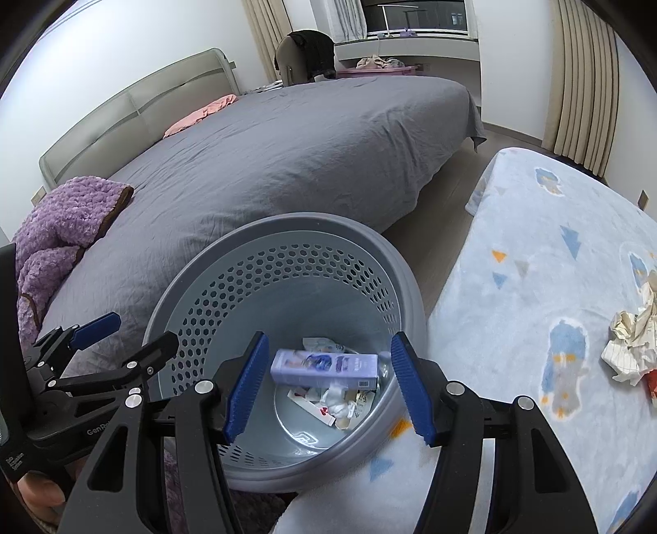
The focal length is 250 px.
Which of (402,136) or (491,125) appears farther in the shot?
(491,125)

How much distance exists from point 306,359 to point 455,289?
0.835 feet

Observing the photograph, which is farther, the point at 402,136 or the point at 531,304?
the point at 402,136

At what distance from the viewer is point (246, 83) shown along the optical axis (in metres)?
1.924

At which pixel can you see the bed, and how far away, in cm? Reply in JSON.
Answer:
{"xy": [288, 144], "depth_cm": 42.1}

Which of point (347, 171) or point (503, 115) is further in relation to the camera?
point (503, 115)

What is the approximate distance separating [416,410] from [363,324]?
0.841 feet

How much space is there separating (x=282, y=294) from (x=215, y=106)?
6.605 ft

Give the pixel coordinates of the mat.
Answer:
(554, 288)

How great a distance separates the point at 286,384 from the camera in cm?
37.9

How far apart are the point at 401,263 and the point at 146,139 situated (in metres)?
2.291

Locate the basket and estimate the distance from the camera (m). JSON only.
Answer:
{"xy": [283, 230], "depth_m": 0.280}

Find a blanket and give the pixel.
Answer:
(62, 222)

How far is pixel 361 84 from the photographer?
31.36 inches

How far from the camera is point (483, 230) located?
224 mm

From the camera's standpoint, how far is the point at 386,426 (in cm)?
12.6

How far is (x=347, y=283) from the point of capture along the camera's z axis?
0.300 m

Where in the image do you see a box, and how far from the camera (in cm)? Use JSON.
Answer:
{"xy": [325, 366], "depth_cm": 36.3}

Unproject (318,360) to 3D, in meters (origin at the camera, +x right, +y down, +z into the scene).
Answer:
(-0.018, 0.120, 0.369)

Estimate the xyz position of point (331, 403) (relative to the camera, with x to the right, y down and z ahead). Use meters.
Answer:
(0.002, 0.192, 0.360)

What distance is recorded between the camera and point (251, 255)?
0.980ft

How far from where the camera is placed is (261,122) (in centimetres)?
61.2
